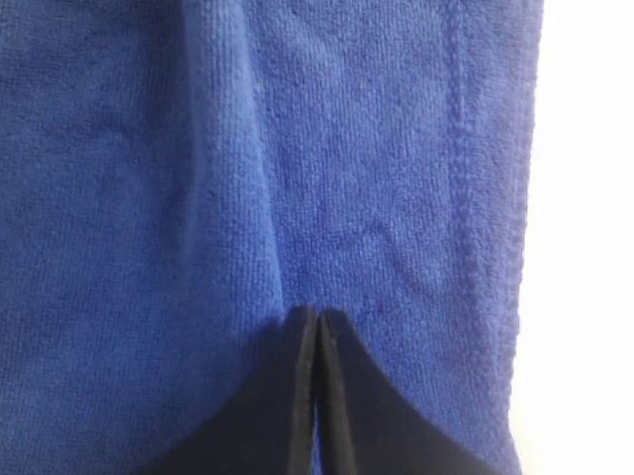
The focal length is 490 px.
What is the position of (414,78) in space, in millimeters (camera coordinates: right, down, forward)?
(27, -44, 135)

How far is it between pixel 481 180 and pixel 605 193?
43 mm

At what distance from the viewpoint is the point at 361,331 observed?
13.4 cm

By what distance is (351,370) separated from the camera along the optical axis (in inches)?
3.48

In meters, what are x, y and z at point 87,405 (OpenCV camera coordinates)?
(-0.058, 0.042, 0.126)

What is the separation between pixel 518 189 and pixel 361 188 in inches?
1.82

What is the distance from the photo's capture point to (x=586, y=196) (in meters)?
0.15

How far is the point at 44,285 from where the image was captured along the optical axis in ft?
0.41

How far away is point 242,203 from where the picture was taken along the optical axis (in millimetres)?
118

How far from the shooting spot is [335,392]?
0.08 meters

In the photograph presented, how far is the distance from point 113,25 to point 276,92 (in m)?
0.04

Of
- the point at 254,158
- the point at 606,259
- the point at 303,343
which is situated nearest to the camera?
the point at 303,343

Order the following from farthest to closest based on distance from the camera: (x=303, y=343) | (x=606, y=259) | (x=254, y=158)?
1. (x=606, y=259)
2. (x=254, y=158)
3. (x=303, y=343)

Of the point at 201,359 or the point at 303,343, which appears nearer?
the point at 303,343

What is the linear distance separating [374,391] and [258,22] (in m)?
0.10

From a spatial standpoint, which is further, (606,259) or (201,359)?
(606,259)

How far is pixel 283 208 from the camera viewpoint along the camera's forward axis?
5.18 inches

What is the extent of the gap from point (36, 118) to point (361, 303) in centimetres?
9.7

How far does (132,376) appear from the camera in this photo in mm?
127

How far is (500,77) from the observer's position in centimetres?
13.9

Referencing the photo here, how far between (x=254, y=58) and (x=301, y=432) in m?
0.10

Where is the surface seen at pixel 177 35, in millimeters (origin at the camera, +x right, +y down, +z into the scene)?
(-36, -53, 127)

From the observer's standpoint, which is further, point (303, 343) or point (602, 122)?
point (602, 122)
